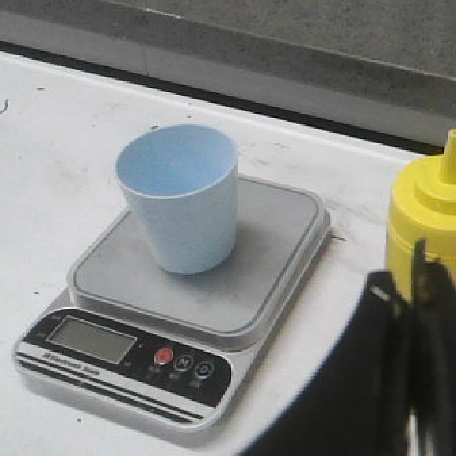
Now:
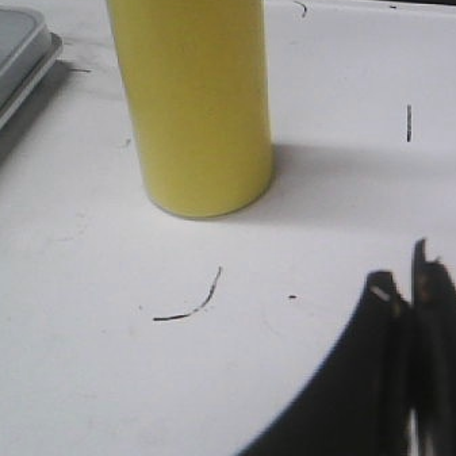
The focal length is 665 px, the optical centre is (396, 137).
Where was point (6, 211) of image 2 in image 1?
[286, 373]
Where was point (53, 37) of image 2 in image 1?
[326, 215]
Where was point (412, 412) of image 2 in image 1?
on the gripper
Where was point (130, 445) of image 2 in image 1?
out of view
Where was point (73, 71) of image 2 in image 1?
[333, 238]
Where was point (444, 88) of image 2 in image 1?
out of view
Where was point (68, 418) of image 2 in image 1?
out of view
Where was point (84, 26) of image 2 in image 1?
[343, 189]
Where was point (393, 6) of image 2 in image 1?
out of view
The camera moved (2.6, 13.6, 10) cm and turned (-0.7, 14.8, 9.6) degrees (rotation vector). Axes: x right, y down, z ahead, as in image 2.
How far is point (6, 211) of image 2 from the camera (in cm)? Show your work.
In image 1: (286, 373)
Lens distortion: small
With the camera's turn undone = (286, 373) rotated by (0.7, -14.8, -9.6) degrees = (144, 412)
Disparity in y = 412 - 211 = 201 px
Pixels from centre = 412 - 137 = 275 px
Depth = (focal length × move down - pixels from centre × move ahead) / disparity = (665 × 13.6 - 275 × 10) / 201 = (9044 - 2750) / 201 = 6294 / 201 = 31.3 cm
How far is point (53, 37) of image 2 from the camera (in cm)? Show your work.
In image 1: (326, 215)
Lens distortion: small
With the camera's turn undone = (326, 215) rotated by (0.7, -14.8, -9.6) degrees = (159, 237)
Disparity in y = 237 - 37 = 200 px
Pixels from centre = 237 - 137 = 100 px
Depth = (focal length × move down - pixels from centre × move ahead) / disparity = (665 × 13.6 - 100 × 10) / 200 = (9044 - 1000) / 200 = 8044 / 200 = 40.2 cm
